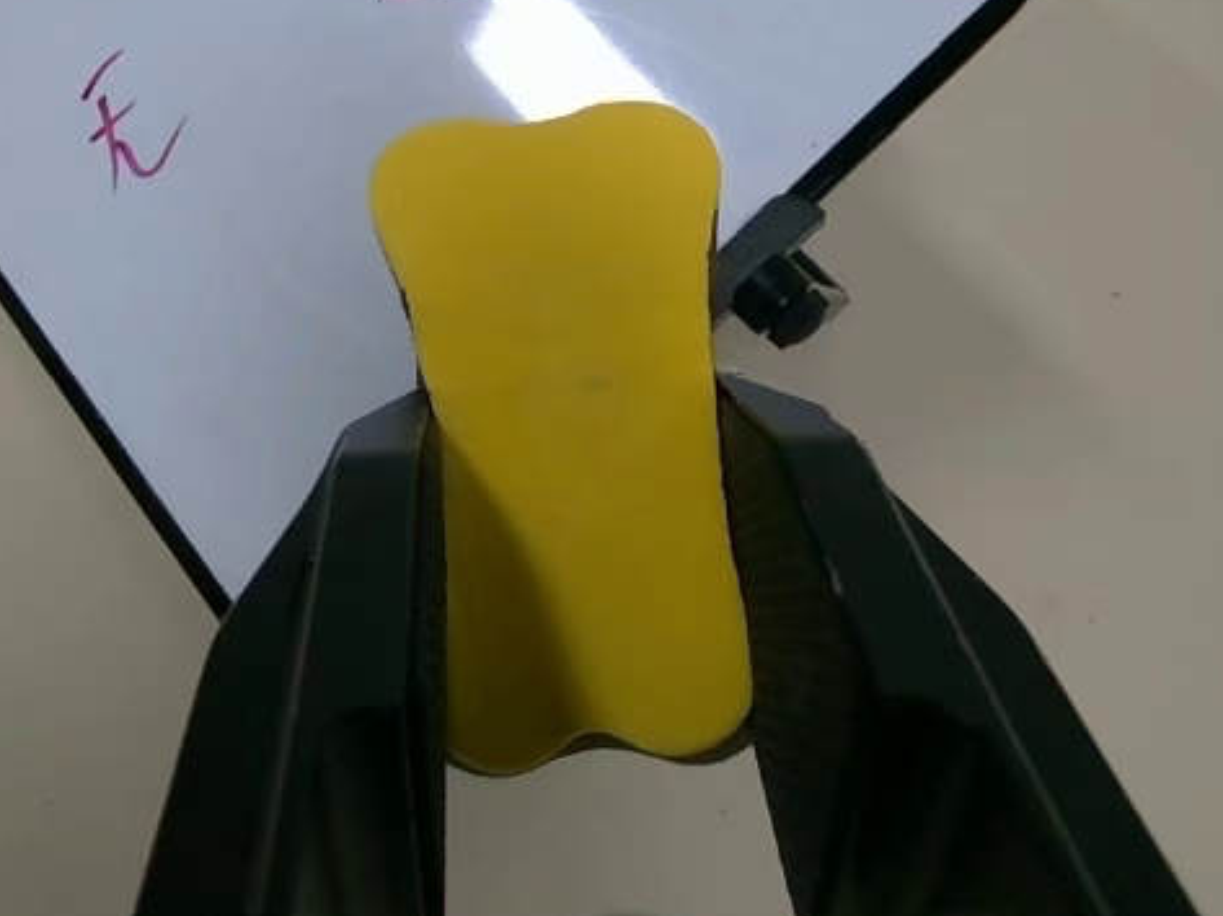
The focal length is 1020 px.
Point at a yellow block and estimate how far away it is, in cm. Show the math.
Pixel: (549, 244)
Edges: (539, 124), (596, 732)
Size in pixels = √((596 - 539)² + (732 - 124)²) = 611 px
True size ≈ 5.7 cm
Distance = focal length × true size / size in pixels = 1020 × 5.7 / 611 = 9.5 cm
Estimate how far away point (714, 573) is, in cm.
9.0
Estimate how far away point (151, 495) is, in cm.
22.1
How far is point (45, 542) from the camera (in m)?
0.216
